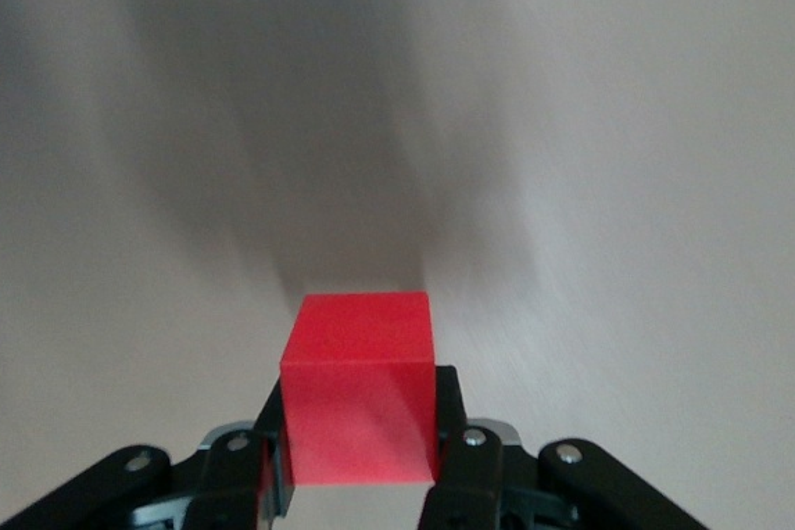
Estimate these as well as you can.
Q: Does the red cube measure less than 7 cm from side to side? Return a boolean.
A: True
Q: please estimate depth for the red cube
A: Approx. 11.9 cm
